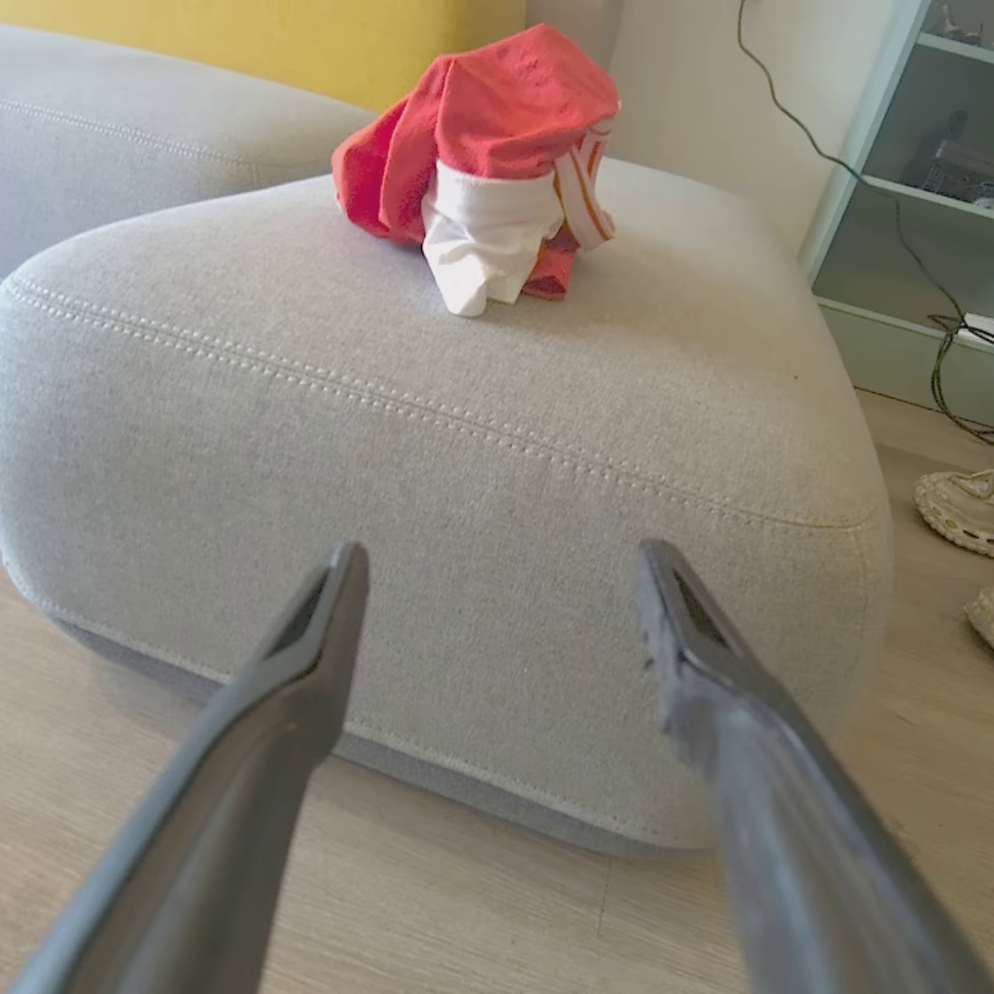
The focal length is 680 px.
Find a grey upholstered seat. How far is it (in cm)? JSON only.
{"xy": [418, 414], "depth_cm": 33.3}
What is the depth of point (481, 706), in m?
0.382
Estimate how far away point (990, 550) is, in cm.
98.4
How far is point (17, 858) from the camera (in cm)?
42.0
